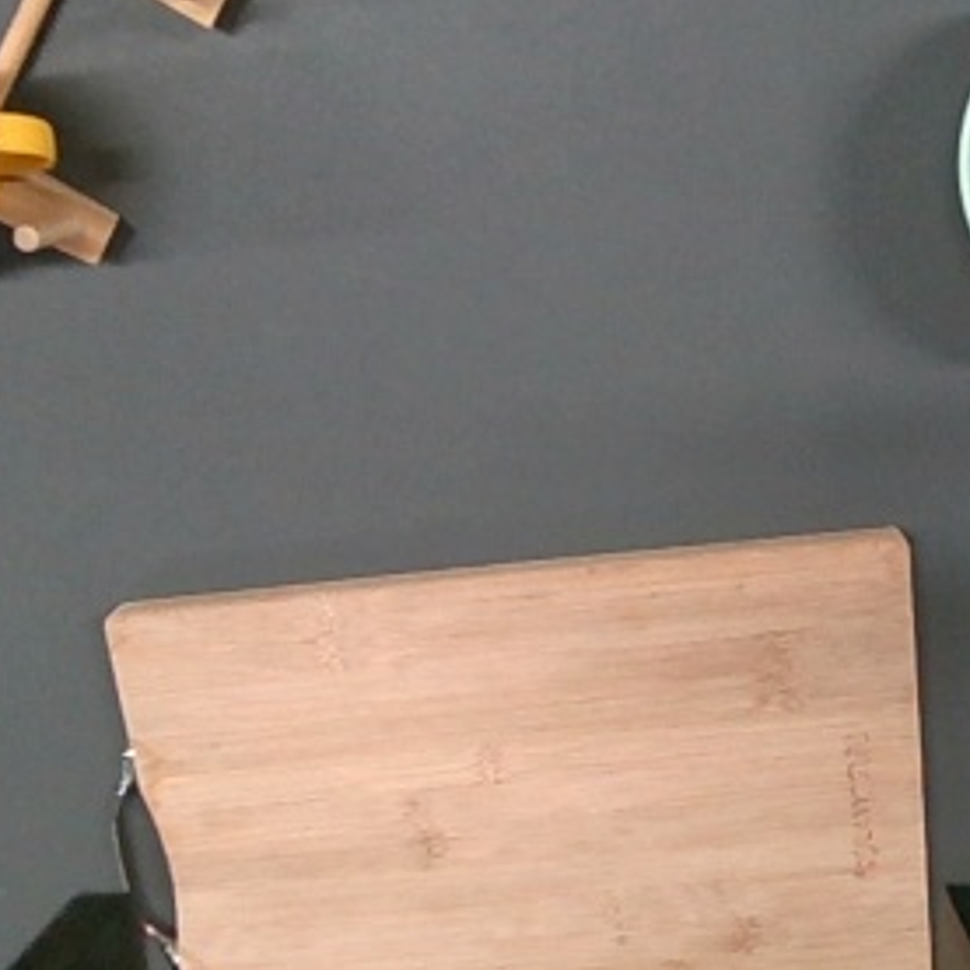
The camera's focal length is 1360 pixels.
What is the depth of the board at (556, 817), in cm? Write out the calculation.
Actual size ≈ 32.5 cm
Endpoints: (167, 855), (919, 782)
Size in the image = √((919 − 167)² + (855 − 782)²) = 756 px
Distance from the camera = focal length × actual size ÷ size in the image = 1360 × 32.5 ÷ 756 = 58.5 cm
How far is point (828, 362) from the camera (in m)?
0.545
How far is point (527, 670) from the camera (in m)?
0.562
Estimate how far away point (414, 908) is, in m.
0.590
